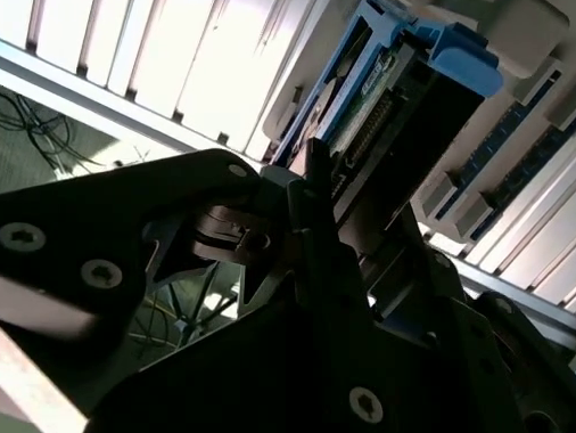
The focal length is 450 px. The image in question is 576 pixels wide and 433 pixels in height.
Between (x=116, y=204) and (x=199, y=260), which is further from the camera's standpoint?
(x=199, y=260)

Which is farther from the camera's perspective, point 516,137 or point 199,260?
point 516,137

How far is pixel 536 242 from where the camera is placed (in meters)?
0.40

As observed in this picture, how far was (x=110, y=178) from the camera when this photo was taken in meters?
0.09

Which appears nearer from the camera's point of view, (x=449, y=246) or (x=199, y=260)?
(x=199, y=260)

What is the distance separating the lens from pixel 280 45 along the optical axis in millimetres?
337

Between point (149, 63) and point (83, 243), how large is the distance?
1.023 ft

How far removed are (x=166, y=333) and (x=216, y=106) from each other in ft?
4.70

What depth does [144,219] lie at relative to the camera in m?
0.09

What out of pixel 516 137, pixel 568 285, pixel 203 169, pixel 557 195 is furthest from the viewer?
pixel 568 285

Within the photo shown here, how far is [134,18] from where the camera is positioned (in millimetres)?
338

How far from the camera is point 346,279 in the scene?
9.0cm

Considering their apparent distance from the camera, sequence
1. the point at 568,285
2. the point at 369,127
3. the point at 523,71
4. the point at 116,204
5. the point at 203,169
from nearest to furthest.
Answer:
the point at 116,204 → the point at 203,169 → the point at 369,127 → the point at 523,71 → the point at 568,285

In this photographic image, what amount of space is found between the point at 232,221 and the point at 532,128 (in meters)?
0.31

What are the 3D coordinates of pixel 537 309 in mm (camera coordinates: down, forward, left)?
(93, 433, -249)

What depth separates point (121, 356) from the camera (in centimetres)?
7.3

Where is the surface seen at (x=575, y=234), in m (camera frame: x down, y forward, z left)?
(0.016, 0.388, -0.258)

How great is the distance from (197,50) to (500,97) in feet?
0.76

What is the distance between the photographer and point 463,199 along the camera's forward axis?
0.35m

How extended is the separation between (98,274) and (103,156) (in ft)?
4.51

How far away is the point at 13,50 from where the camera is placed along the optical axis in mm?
356

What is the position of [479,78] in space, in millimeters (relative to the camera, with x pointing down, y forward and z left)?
(-34, 109, -48)
